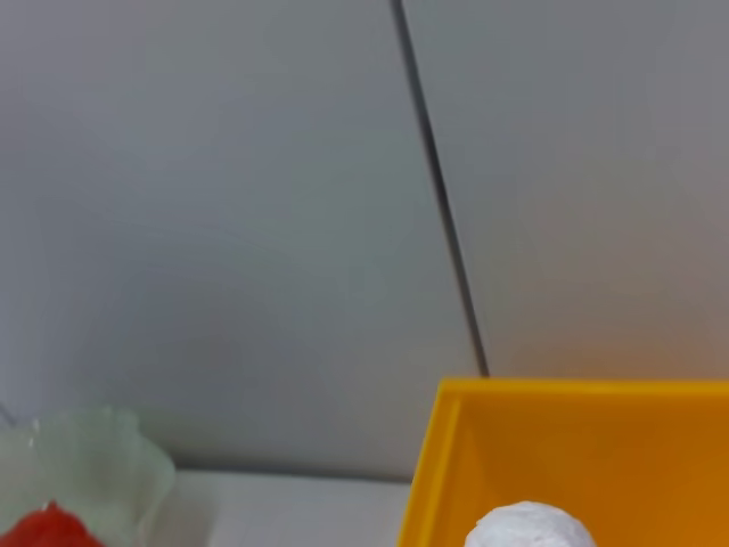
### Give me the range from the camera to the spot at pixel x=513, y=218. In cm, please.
29.1 cm.

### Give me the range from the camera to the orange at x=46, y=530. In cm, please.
38.6 cm.

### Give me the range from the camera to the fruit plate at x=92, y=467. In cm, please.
47.8 cm.

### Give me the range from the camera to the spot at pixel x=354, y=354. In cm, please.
37.6 cm.

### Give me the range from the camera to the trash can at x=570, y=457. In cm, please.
30.5 cm.

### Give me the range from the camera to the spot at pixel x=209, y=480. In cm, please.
46.6 cm.

